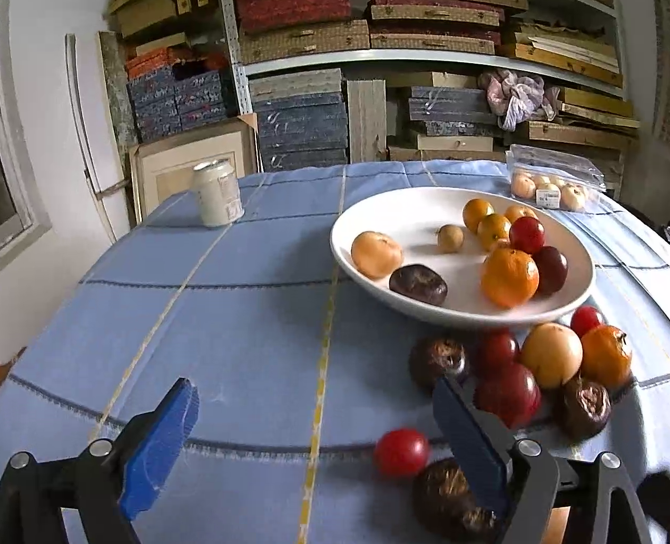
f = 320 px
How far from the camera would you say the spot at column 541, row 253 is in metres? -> roughly 0.229 m
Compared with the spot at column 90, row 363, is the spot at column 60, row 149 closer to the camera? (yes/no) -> no
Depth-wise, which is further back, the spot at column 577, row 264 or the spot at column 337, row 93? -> the spot at column 337, row 93
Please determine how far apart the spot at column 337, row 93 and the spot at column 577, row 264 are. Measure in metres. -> roughly 1.246 m
